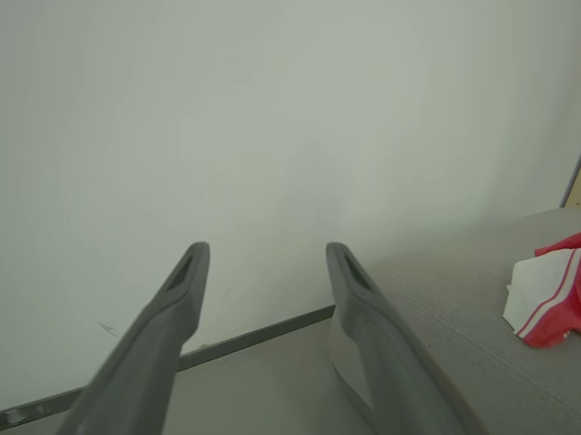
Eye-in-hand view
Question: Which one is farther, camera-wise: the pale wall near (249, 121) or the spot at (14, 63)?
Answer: pale wall near (249, 121)

